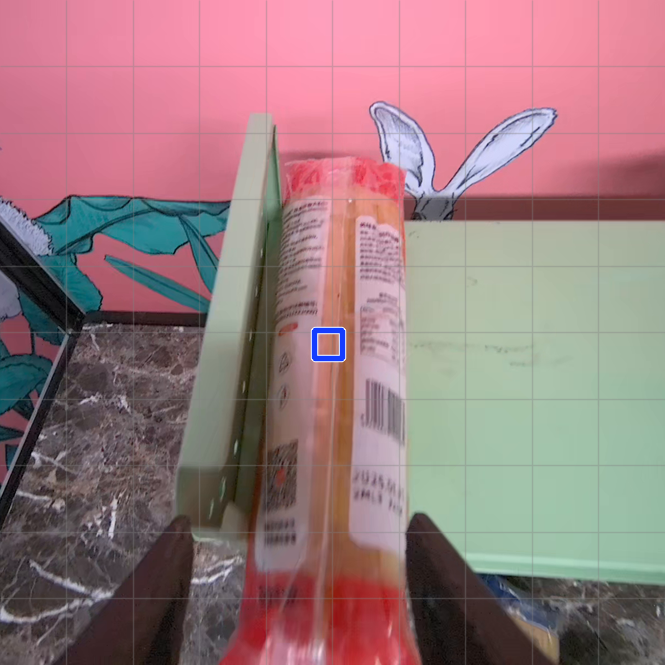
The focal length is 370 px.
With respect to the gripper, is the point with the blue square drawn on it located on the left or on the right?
right
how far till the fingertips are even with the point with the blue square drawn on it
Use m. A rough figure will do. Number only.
0.09
